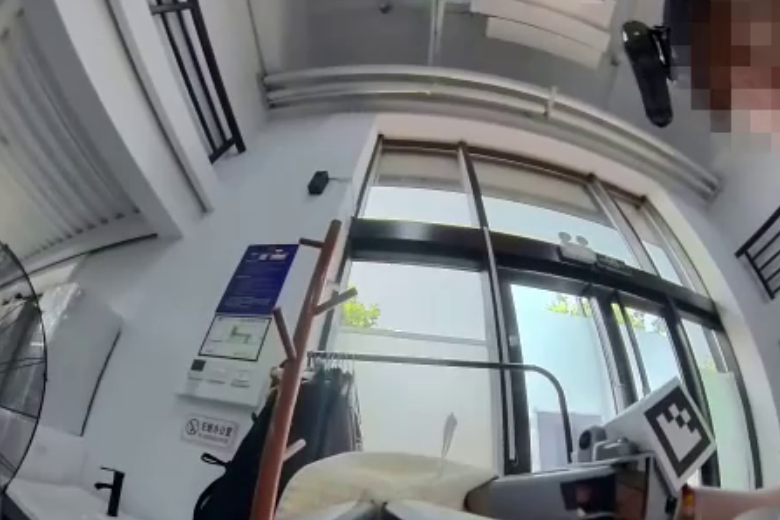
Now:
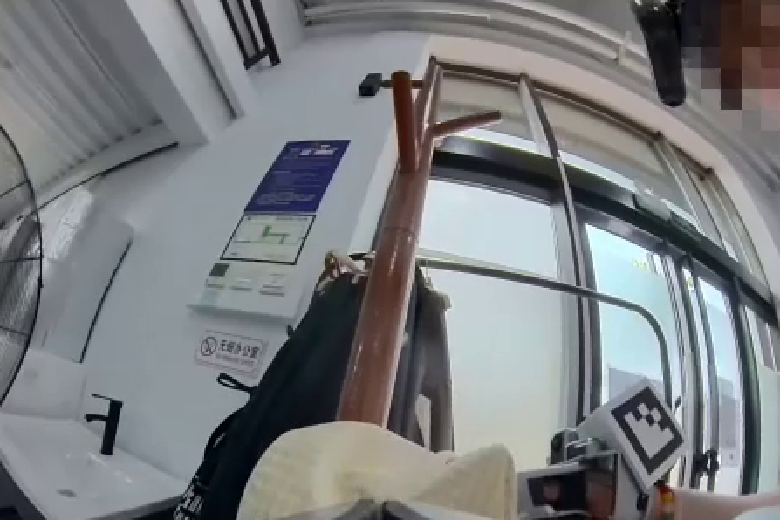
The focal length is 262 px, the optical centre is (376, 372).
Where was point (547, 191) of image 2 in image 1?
[473, 260]
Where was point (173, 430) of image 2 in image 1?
[167, 495]
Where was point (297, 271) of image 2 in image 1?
[258, 367]
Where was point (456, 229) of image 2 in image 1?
[393, 305]
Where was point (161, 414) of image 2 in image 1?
[156, 482]
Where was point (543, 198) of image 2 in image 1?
[470, 266]
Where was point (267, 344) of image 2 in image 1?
[238, 426]
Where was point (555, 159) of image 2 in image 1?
[482, 229]
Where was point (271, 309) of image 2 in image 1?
[239, 399]
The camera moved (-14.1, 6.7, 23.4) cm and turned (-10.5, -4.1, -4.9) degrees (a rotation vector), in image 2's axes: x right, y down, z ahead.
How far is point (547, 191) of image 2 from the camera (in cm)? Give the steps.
Match in image 1: (473, 260)
Lens distortion: too large to triangulate
Depth by eye ≈ 115.8 cm
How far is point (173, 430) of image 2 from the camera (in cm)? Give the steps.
Match in image 1: (167, 495)
Lens distortion: too large to triangulate
Depth by eye ≈ 70.5 cm
